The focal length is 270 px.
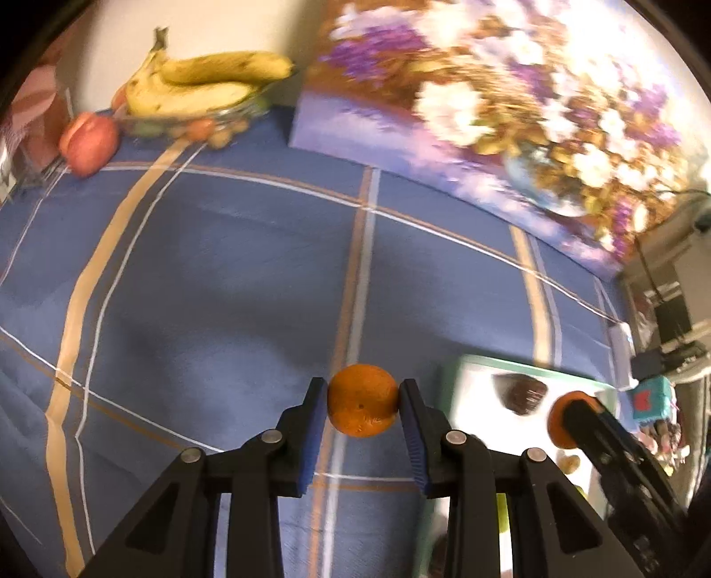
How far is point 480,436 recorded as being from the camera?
19.8 centimetres

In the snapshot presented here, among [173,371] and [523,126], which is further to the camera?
[523,126]

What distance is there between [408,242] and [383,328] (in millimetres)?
89

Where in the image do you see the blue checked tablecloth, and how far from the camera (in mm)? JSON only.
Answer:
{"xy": [222, 289], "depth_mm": 182}

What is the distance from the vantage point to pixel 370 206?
248 millimetres

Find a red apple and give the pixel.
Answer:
(89, 142)

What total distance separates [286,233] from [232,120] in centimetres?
15.7

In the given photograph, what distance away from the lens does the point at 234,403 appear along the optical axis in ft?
0.523

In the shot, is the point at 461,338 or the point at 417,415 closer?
the point at 417,415

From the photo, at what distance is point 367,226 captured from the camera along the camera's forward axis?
9.32 inches

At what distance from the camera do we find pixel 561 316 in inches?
10.97

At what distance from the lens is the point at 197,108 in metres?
0.178

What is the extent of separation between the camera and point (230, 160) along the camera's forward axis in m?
0.226

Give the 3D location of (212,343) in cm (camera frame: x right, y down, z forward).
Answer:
(-10.1, 2.1, 16.8)

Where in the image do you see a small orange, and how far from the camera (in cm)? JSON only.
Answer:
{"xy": [362, 403], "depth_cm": 11.3}

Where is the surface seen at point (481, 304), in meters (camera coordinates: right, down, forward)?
(0.116, -0.008, 0.242)

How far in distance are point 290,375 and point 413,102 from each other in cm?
27.1

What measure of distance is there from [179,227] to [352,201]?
160 mm

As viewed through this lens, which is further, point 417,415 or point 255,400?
point 255,400

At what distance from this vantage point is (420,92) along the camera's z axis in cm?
19.7
